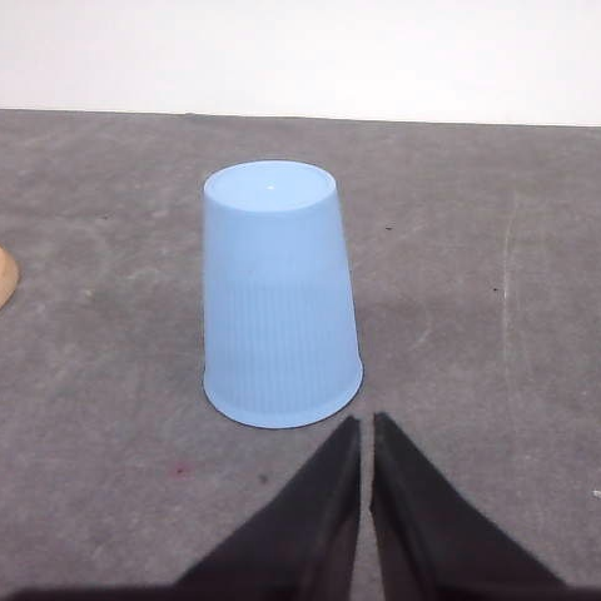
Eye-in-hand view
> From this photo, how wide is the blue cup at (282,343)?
Approximately 7 cm
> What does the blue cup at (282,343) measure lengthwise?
Approximately 13 cm
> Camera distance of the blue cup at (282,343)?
Approximately 25 cm
